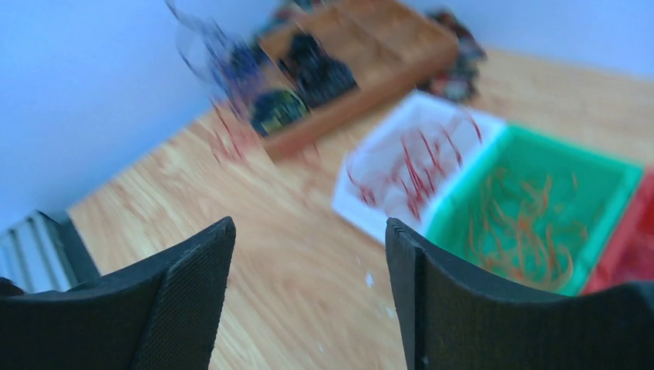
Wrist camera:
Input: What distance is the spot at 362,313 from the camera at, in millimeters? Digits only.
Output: 345
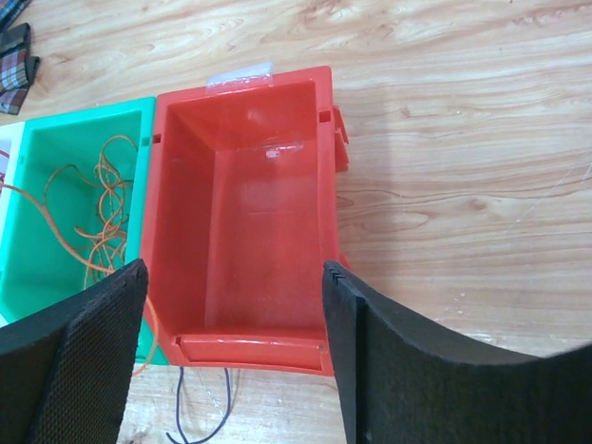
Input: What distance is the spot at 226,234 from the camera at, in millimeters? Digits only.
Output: 317
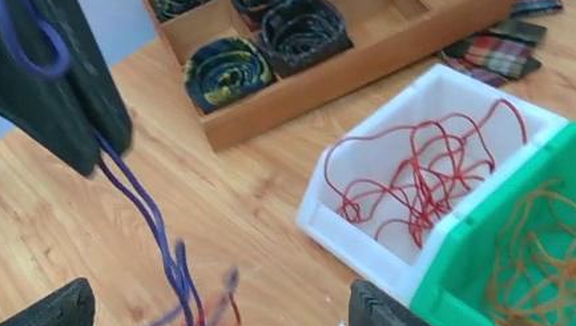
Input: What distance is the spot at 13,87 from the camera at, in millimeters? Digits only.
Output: 143
